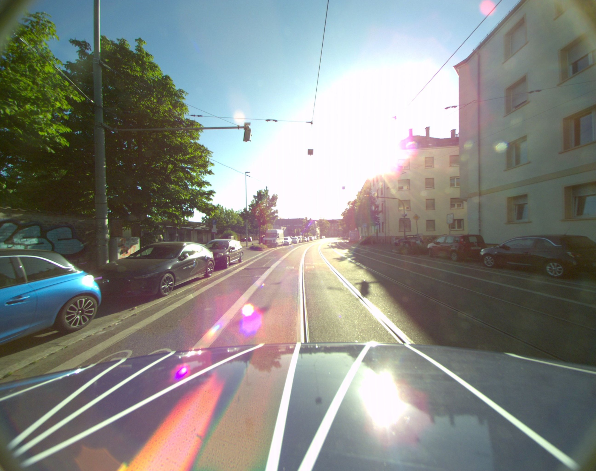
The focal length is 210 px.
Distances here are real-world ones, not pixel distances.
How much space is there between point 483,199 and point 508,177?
194 centimetres

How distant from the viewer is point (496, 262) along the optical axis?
9254 millimetres

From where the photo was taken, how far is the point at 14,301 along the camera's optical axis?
2925 millimetres

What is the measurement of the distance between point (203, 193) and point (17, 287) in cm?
1088

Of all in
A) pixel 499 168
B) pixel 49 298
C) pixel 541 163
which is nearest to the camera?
pixel 49 298

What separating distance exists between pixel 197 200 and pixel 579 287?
614 inches

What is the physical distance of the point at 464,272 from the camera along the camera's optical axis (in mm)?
8946

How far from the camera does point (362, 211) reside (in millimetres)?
33117

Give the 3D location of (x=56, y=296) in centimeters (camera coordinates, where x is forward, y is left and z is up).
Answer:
(340, 394, -95)

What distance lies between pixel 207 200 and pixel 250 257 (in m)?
5.63

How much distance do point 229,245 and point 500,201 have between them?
1634 cm

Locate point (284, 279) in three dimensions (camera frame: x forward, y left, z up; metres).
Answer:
(8.11, 0.58, -1.62)

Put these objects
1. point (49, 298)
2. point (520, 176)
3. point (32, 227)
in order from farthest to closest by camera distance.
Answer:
point (520, 176)
point (32, 227)
point (49, 298)

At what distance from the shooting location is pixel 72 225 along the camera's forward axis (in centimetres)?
704

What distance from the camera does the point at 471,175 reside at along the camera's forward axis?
14718 millimetres

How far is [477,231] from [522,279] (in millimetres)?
8248

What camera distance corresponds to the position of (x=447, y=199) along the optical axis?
31087 mm

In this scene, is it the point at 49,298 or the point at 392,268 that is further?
the point at 392,268

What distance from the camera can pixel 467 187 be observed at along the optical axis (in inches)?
592

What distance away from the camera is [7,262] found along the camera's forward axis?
3054 millimetres

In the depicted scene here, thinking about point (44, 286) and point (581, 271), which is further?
point (581, 271)

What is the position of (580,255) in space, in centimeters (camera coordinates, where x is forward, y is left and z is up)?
(677, -911, -57)

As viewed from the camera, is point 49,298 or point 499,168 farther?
point 499,168
